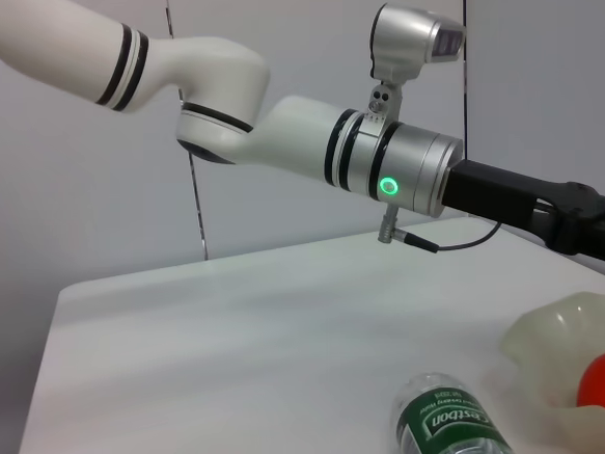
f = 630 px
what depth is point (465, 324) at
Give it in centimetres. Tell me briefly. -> The depth of point (465, 324) is 61.6 cm.
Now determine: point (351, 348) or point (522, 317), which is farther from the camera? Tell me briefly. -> Of the two, point (351, 348) and point (522, 317), the farther is point (351, 348).
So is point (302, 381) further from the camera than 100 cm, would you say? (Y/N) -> N.
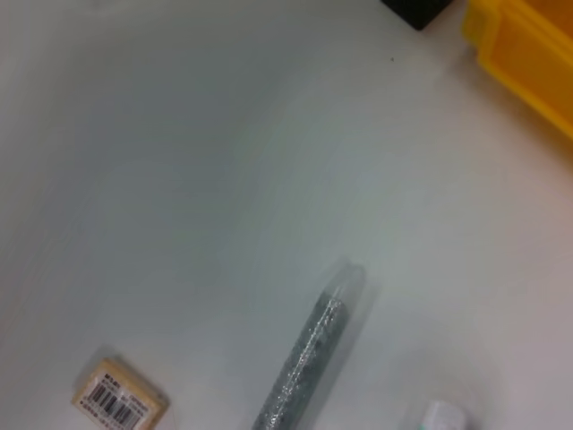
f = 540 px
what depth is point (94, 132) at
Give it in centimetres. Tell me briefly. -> The depth of point (94, 132) is 25.3 cm.
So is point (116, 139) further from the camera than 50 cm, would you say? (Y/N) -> N.
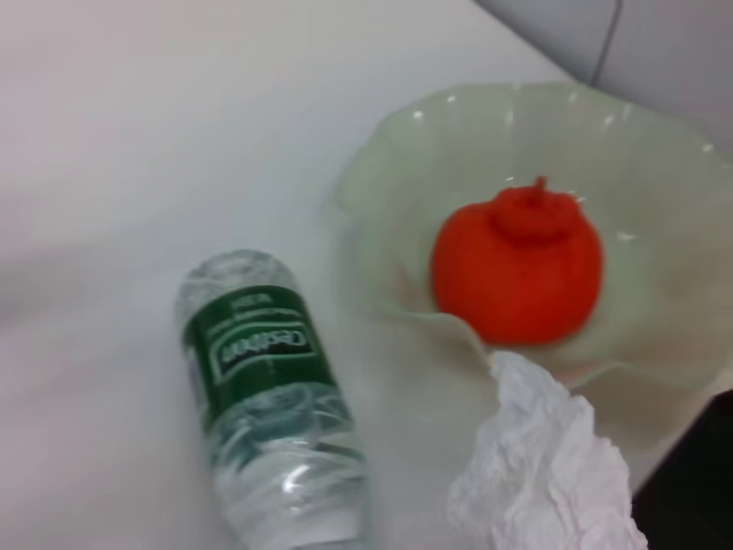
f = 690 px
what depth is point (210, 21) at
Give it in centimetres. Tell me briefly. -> The depth of point (210, 21) is 56.3 cm.
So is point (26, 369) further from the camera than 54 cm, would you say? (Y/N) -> N.
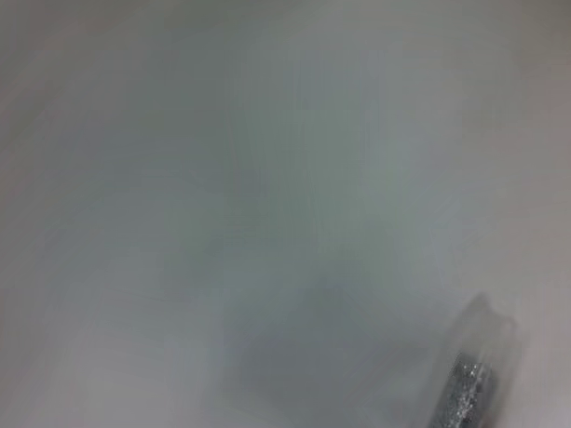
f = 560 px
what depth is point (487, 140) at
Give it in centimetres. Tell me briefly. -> The depth of point (487, 140) is 19.5 cm.
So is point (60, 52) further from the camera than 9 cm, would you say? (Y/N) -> Y.
